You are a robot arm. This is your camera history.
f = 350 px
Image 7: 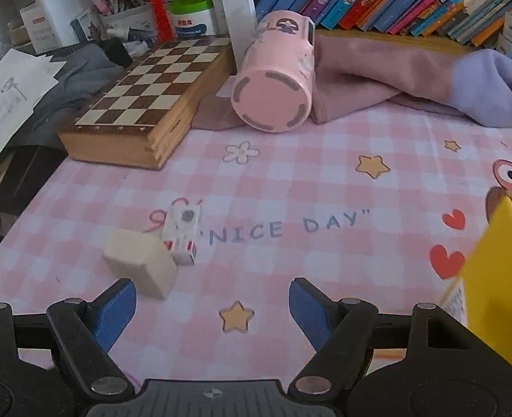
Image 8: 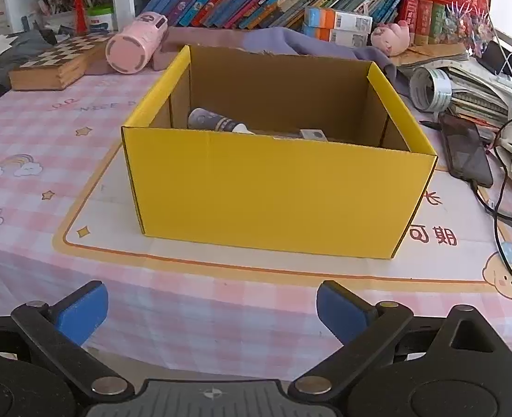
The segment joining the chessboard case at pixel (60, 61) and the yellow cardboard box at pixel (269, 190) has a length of 22 inches.
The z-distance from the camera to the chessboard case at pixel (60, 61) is 22 inches.
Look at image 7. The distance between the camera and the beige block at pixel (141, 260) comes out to 9 inches.
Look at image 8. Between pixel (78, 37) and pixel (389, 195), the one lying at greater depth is pixel (78, 37).
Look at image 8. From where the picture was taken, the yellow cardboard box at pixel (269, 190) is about 11 inches away.
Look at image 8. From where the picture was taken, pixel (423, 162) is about 10 inches away.
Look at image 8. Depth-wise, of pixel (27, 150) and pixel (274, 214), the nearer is pixel (274, 214).
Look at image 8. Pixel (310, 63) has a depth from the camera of 16 inches.
